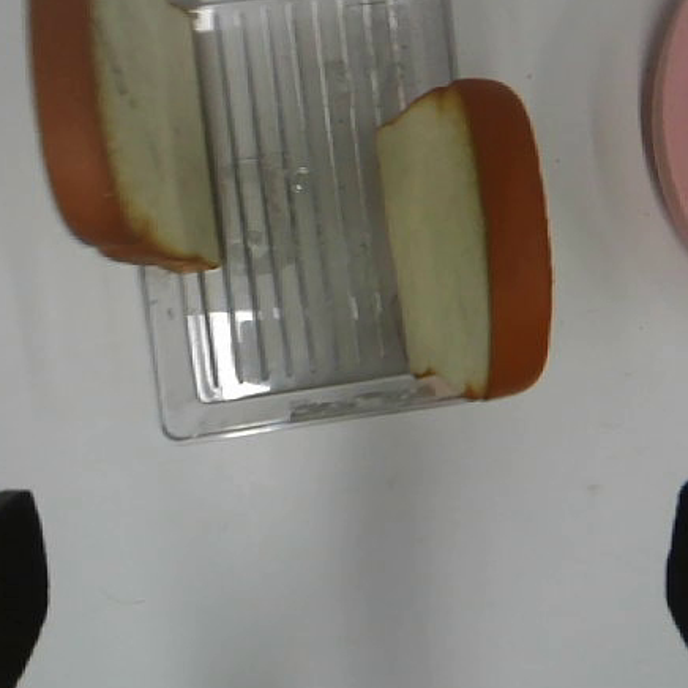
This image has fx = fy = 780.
The lateral offset of the bread slice at (459, 157) from the gripper fingertips is 1.2 inches to the right.
Viewed through the wrist-mounted camera, the bread slice at (459, 157) is displaced vertically from the gripper's boresight by 1.6 inches up.
Moving straight along its axis, the tool tip reaches the level of the bread slice at (459, 157) after 4.9 inches.
